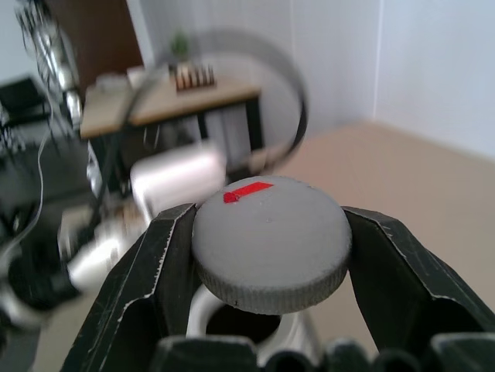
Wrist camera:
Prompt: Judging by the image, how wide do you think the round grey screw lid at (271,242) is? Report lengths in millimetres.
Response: 45

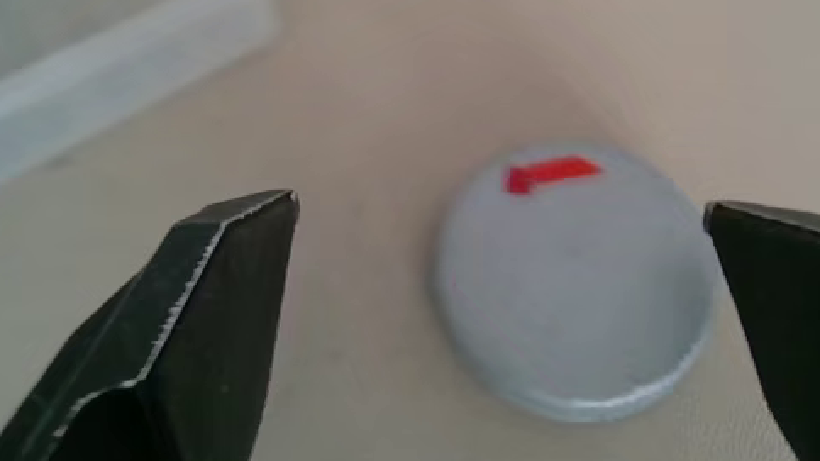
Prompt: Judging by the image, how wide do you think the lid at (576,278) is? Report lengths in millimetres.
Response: 53

